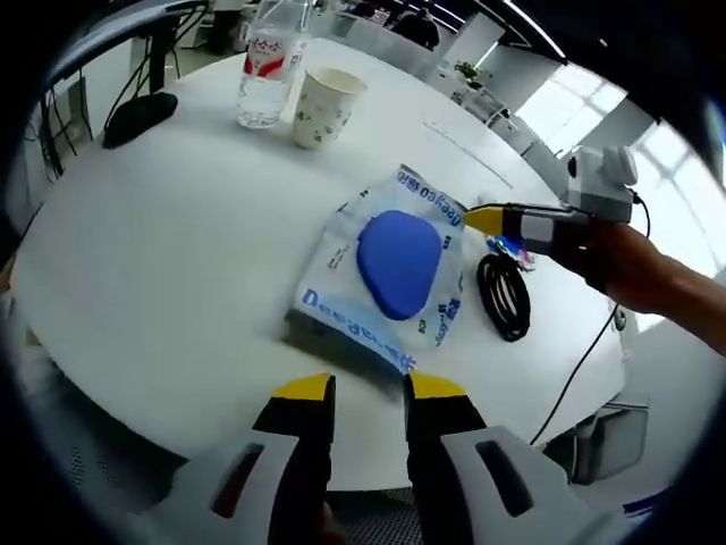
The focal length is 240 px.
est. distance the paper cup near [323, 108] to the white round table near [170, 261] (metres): 0.17
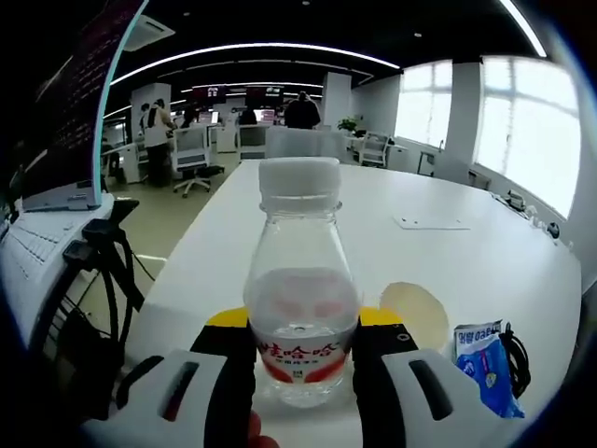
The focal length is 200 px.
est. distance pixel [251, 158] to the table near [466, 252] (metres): 2.21
